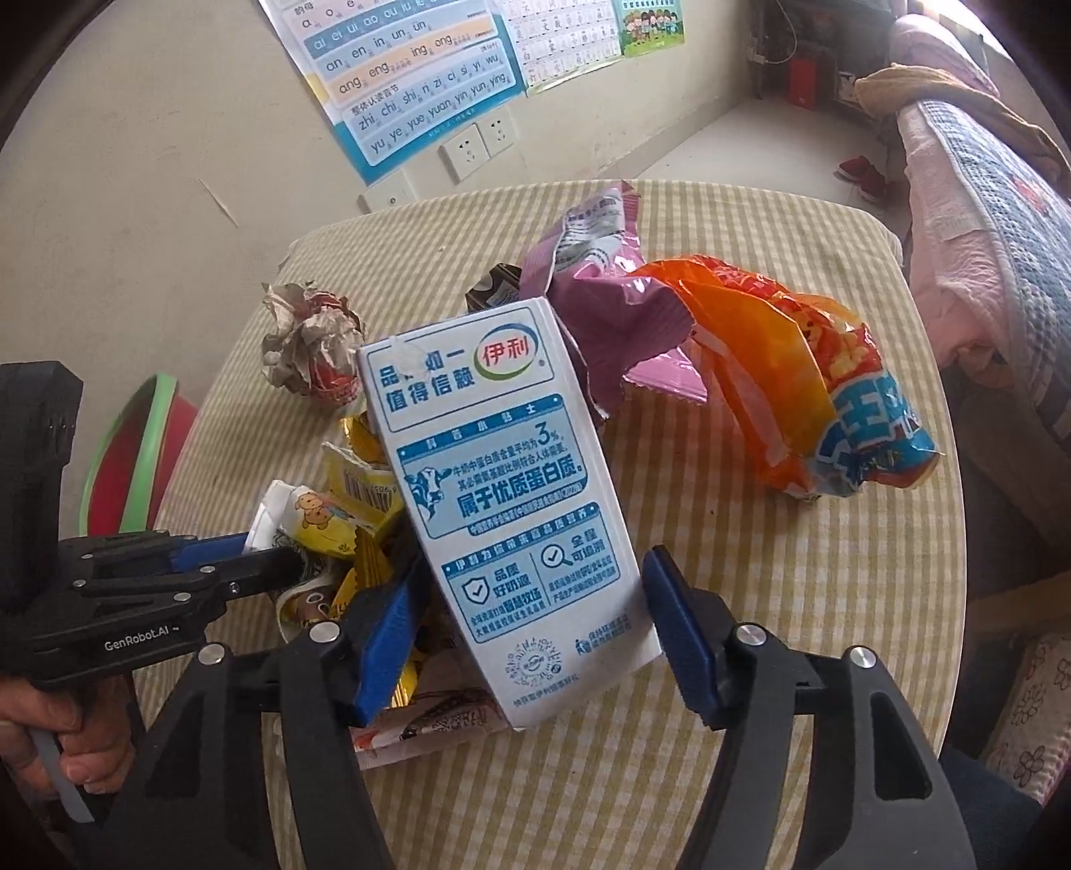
the carton width across (cm) = 4.9
